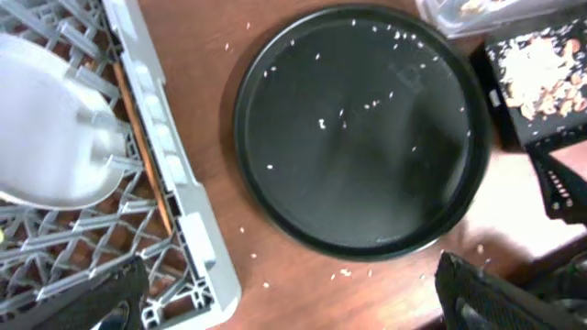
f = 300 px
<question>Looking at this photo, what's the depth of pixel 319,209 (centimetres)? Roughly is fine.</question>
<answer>roughly 41 centimetres</answer>
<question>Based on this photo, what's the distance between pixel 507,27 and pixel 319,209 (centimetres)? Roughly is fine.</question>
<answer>roughly 40 centimetres</answer>
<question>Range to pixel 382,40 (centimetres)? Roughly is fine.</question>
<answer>roughly 44 centimetres</answer>
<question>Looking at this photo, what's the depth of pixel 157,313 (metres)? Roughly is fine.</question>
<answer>roughly 0.37 metres</answer>
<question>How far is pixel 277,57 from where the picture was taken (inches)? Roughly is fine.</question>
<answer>roughly 17 inches</answer>
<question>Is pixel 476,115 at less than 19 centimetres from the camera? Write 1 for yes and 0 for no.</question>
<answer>0</answer>
